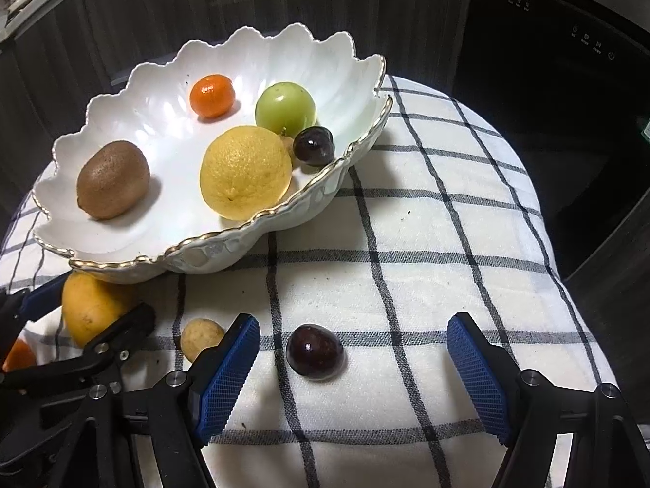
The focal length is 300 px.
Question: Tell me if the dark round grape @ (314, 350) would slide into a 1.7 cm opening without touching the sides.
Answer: Nope

